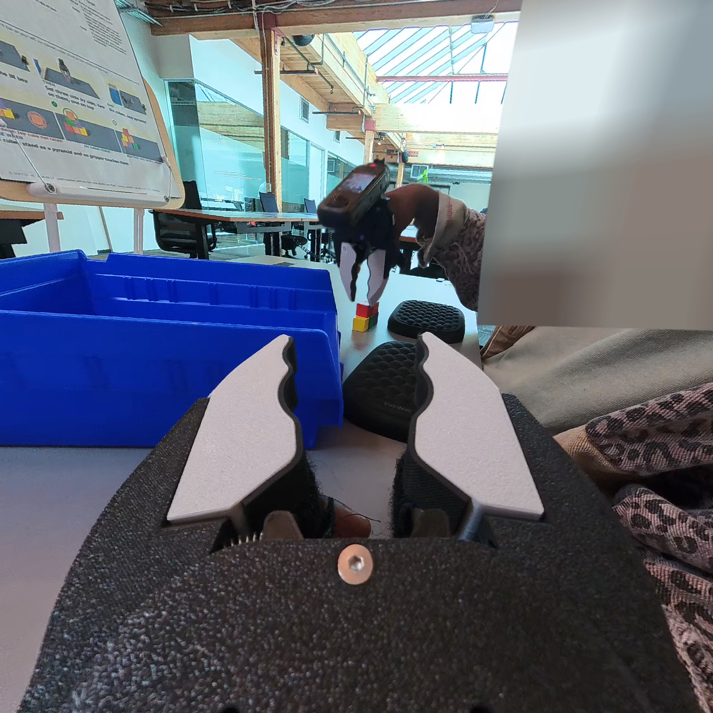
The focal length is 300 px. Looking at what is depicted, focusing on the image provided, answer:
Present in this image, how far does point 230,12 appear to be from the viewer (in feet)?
12.51

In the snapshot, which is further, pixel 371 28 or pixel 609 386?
pixel 371 28

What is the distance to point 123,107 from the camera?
0.52m

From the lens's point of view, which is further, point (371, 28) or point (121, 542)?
point (371, 28)

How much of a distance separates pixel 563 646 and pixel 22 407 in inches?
10.99

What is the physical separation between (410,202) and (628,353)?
317mm

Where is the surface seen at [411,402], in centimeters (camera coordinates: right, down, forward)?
(4.9, 4.1, 26.4)

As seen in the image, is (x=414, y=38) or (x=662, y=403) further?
(x=414, y=38)

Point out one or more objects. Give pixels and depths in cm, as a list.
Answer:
- leopard-print sleeve (655,463): 16.8 cm
- large blue bin (154,366): 17.8 cm
- stand (77,96): 45.6 cm

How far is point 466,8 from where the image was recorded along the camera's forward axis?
330.2 centimetres

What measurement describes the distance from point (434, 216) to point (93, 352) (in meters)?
0.44

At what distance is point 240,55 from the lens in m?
4.81

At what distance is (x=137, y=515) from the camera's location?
0.06m

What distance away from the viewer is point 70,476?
188 millimetres

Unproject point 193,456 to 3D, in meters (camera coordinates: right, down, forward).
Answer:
(-0.040, 0.024, 0.073)

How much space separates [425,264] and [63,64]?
0.61 metres

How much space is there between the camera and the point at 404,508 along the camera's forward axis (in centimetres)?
18.2

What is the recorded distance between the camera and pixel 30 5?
409 mm
